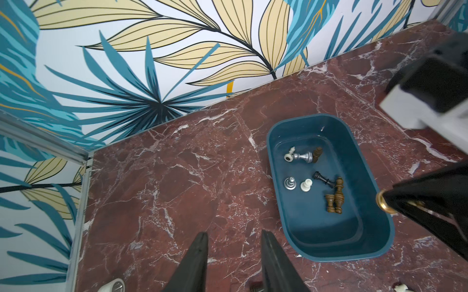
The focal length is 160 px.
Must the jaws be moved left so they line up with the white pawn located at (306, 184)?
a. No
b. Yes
a. No
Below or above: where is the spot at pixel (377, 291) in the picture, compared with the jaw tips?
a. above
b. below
b. below
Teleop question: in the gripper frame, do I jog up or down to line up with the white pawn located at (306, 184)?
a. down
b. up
a. down
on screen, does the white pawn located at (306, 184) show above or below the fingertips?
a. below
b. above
b. above
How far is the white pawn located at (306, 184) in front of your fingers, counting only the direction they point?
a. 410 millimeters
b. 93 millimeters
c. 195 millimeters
c. 195 millimeters
